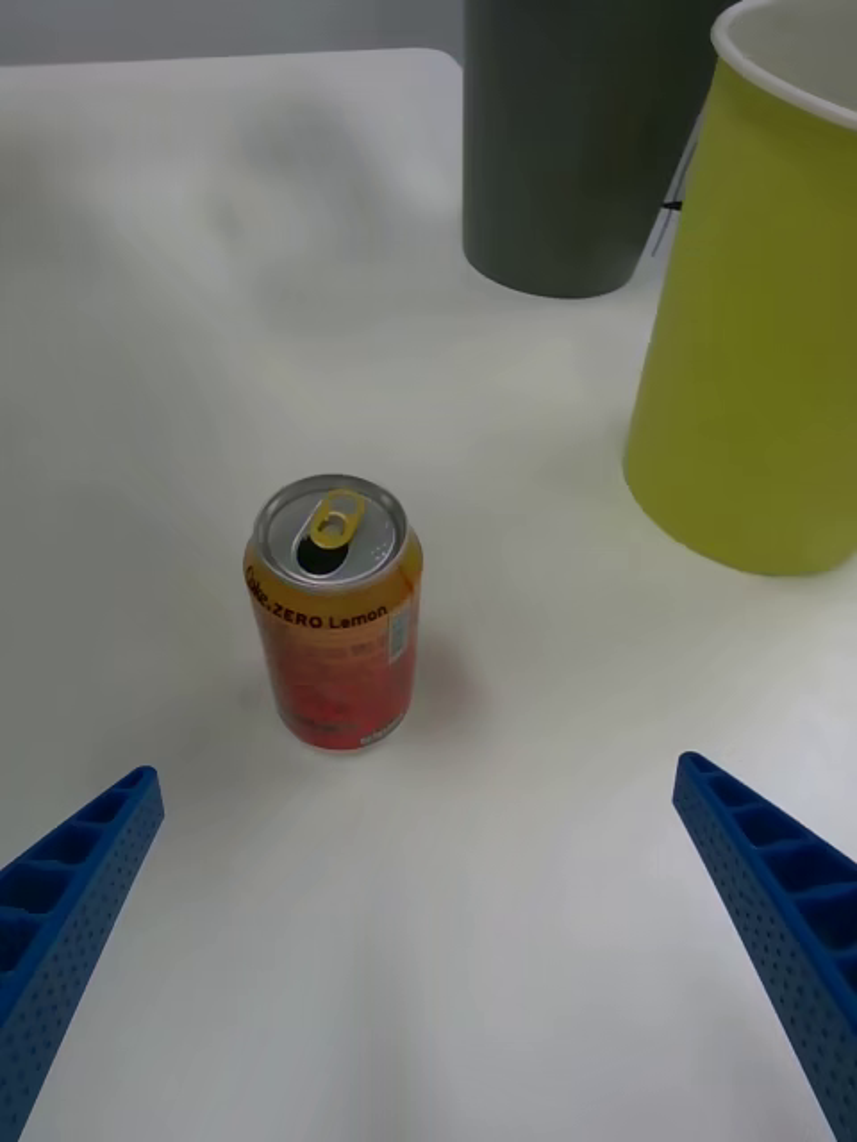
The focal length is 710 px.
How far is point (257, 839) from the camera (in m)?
0.298
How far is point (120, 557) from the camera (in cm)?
38.6
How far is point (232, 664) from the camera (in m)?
0.350
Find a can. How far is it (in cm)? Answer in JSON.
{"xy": [334, 589], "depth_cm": 23.5}
